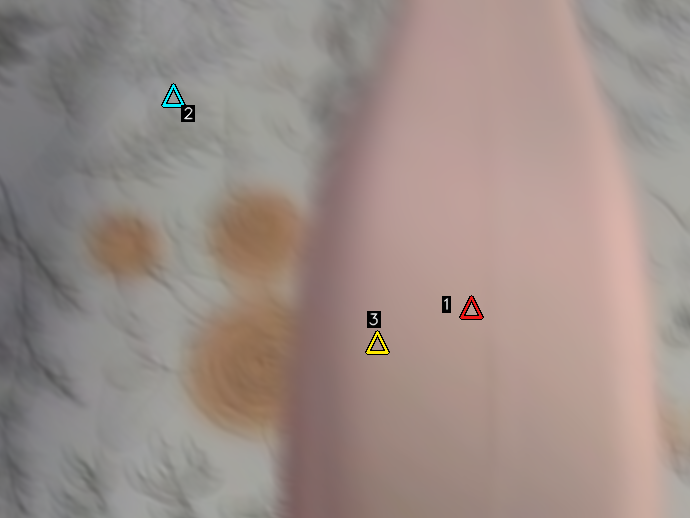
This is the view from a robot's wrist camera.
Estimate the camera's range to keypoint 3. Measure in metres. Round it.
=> Around 0.06 meters
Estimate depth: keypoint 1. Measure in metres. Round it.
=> Around 0.06 meters
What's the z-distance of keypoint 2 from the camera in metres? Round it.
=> Around 0.37 meters
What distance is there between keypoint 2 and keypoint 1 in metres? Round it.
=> Around 0.32 meters
